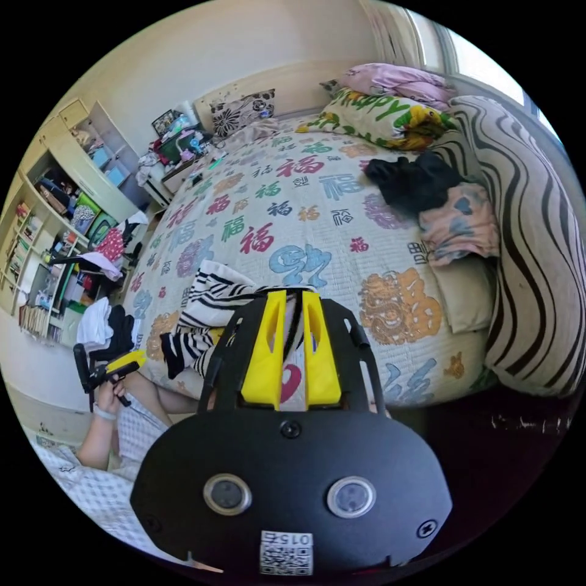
Looking at this photo, would you say the spot at pixel 341,267 is nearer to the camera than the spot at pixel 303,196? Return a boolean.

true

If you stretched a string from the spot at pixel 277,271 straight to the spot at pixel 430,392, how long would it be?

The distance is about 46.8 cm.

Is the spot at pixel 426,262 more in the foreground than the spot at pixel 430,392? Return a boolean.

false

Tell me how far into the scene the spot at pixel 277,271 sits, measured from the camera.

It's 44.0 cm away.

what is distance of the spot at pixel 329,278 to the camera

Looks like 40.1 cm.

Guess how far the spot at pixel 315,281 is from the lens.

It's about 40.5 cm away.

